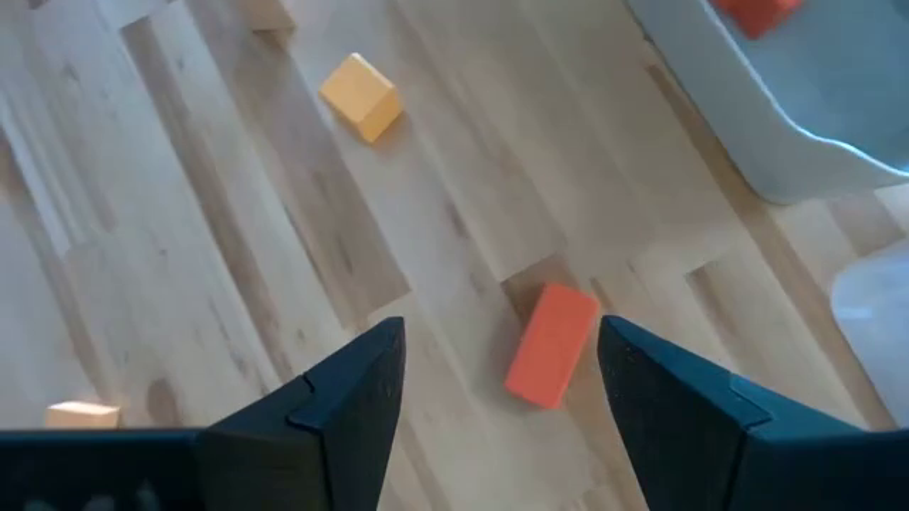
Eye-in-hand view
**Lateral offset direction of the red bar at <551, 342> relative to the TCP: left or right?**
right

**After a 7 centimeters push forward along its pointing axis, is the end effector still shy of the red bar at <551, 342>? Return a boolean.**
true

